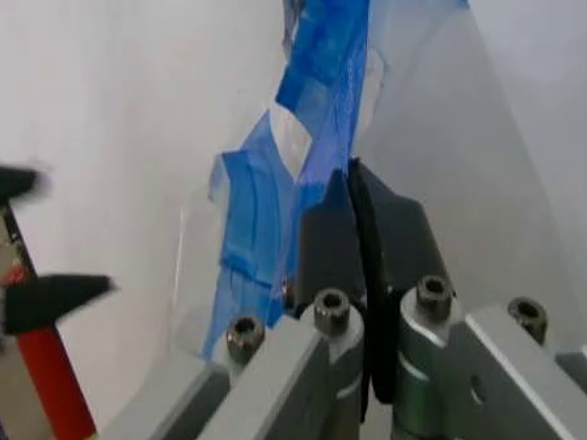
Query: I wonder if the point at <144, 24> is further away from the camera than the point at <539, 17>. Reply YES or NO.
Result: YES
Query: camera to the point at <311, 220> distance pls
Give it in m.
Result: 0.119m
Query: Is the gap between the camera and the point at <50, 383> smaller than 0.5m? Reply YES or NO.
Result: NO
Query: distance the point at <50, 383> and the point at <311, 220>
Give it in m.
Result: 1.122m
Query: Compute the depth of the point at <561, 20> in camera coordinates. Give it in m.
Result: 0.299m
